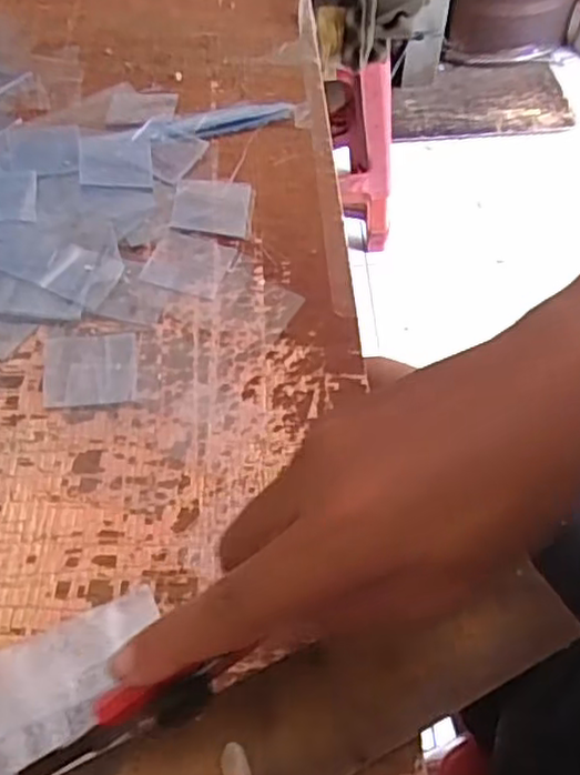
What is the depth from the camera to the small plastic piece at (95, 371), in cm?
38.2
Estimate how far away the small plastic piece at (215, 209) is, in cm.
46.0
